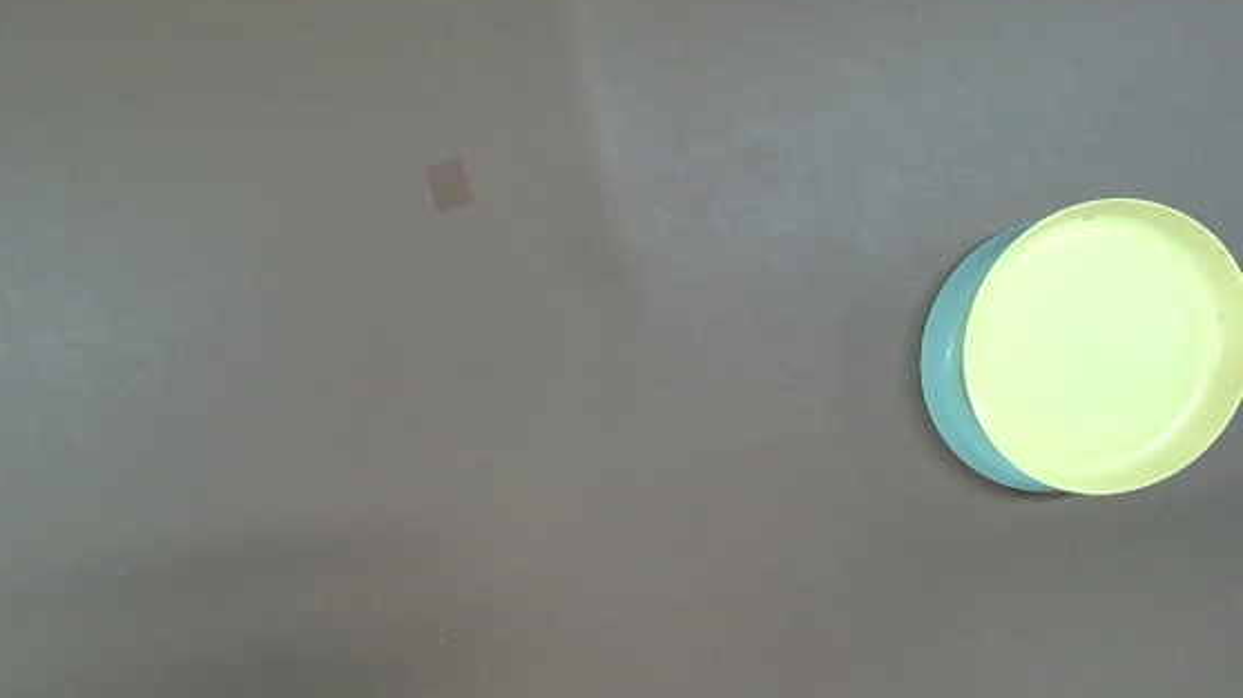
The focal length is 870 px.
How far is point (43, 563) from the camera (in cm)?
59.0
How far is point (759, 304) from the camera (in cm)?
56.9
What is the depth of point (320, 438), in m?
0.579
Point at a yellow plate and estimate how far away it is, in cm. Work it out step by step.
Position in the image: (1101, 349)
Edges: (1102, 201), (1102, 493)
Size in pixels = 493 - 201 = 292 px
Actual size ~ 18.3 cm
Distance = focal length * actual size / size in pixels = 870 * 18.3 / 292 = 54.5 cm
